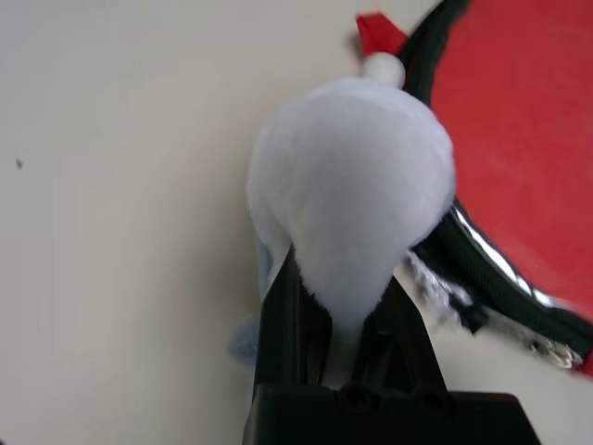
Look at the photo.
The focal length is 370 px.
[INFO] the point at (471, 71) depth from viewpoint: 6.5 in.
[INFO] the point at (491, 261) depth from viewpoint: 6.0 in.
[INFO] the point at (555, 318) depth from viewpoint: 5.7 in.
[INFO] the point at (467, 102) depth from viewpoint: 6.5 in.
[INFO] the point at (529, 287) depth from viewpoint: 5.8 in.
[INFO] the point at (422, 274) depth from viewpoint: 6.5 in.
